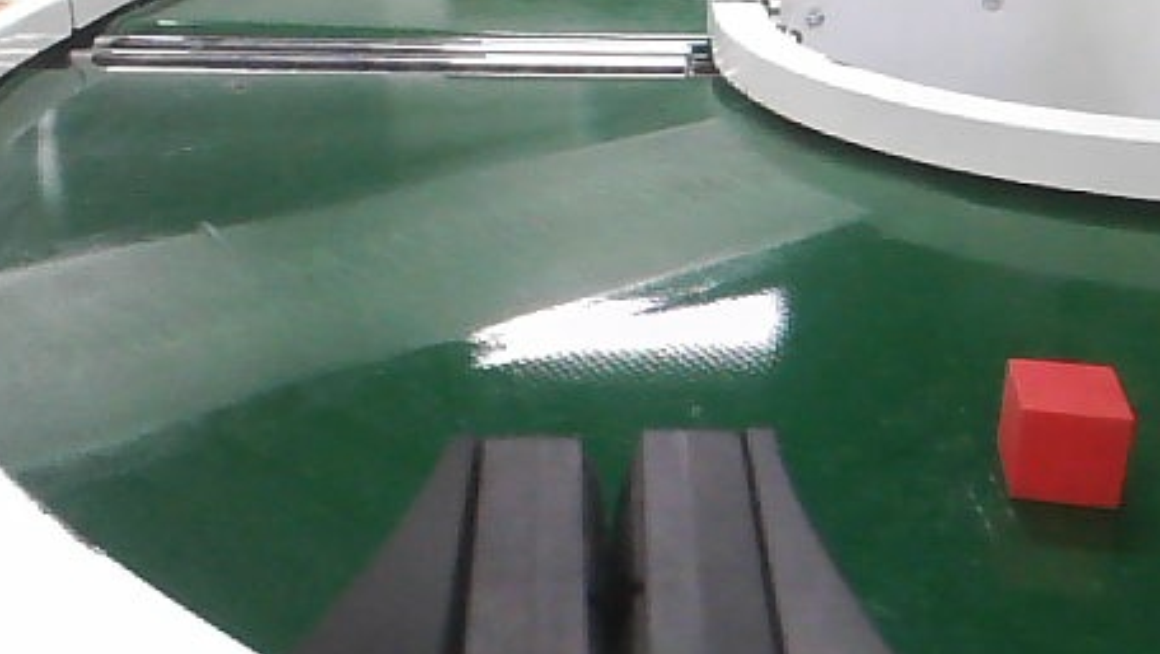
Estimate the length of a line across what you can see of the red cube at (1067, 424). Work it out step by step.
Physical span: about 4.9 cm
Endpoints: (1059, 506), (1074, 362)
Span in the image = sqrt((1074 - 1059)^2 + (506 - 362)^2) = 145 px
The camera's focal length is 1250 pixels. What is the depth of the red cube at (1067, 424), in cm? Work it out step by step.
Depth = focal length * physical span / span in the image = 1250 * 4.9 / 145 = 42.2 cm
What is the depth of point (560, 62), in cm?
92.4
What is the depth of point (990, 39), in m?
1.21
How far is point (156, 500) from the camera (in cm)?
41.6
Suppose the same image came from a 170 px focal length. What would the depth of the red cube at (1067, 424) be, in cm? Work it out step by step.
Depth = focal length * physical span / span in the image = 170 * 4.9 / 145 = 5.7 cm
